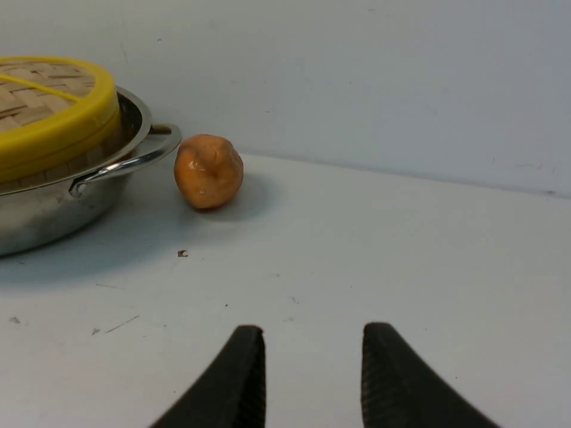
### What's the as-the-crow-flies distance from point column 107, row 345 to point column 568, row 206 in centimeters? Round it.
44 cm

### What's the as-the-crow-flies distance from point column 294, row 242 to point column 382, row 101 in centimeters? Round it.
19 cm

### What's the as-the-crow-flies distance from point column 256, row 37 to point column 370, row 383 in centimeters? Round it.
48 cm

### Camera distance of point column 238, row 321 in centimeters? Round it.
36 cm

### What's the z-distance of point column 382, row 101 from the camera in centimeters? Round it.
54 cm

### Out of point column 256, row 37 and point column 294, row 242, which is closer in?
point column 294, row 242

